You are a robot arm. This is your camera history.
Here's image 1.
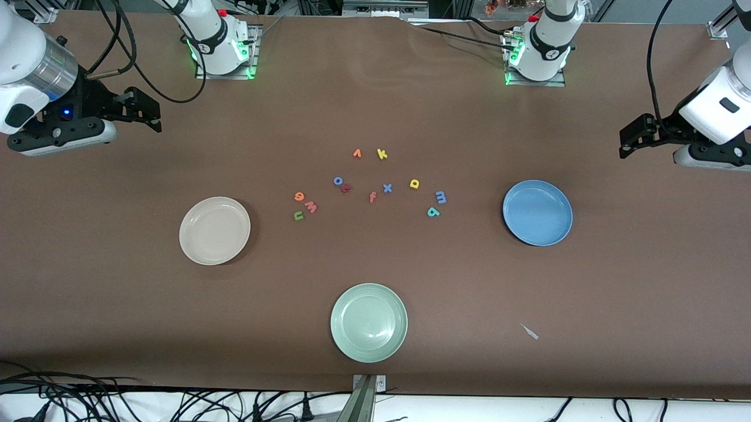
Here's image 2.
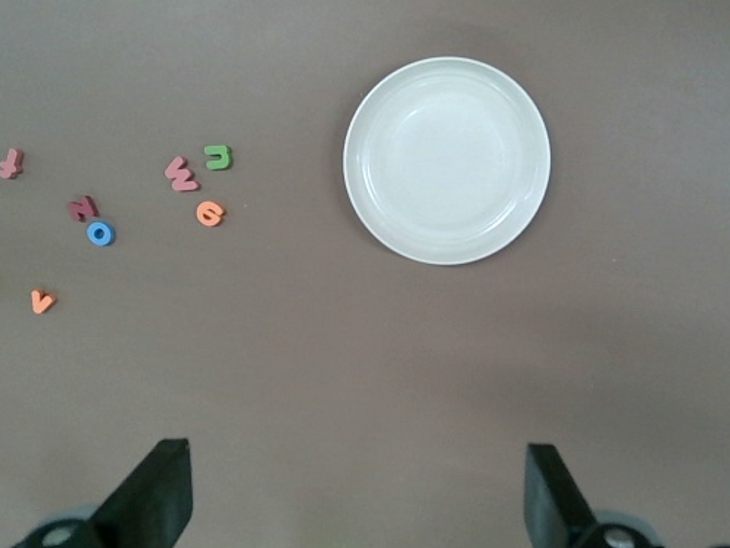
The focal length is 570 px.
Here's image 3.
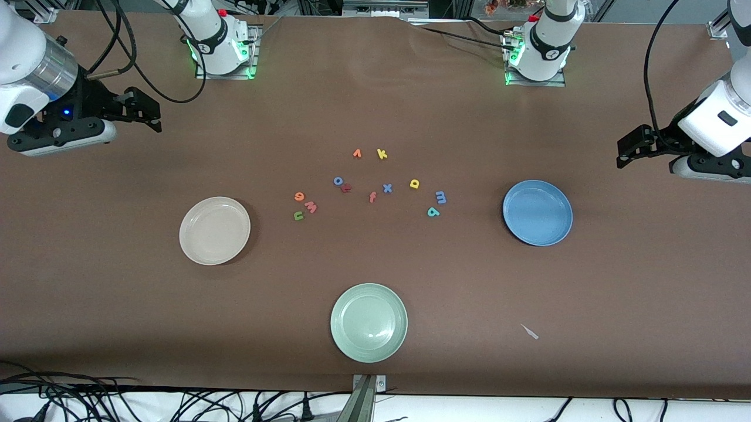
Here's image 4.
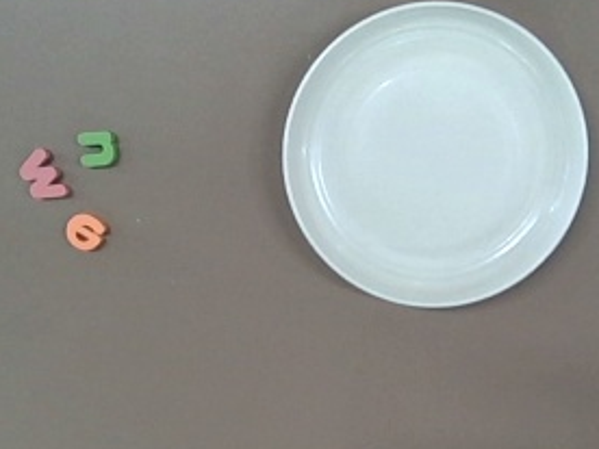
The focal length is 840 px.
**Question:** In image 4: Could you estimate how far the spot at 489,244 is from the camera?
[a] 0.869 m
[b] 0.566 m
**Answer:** b

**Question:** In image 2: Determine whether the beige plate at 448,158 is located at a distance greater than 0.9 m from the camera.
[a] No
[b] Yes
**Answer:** a

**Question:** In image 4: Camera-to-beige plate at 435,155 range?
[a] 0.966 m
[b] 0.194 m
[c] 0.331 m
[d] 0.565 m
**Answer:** d

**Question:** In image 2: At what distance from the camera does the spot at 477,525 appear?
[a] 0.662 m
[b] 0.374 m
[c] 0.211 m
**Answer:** a

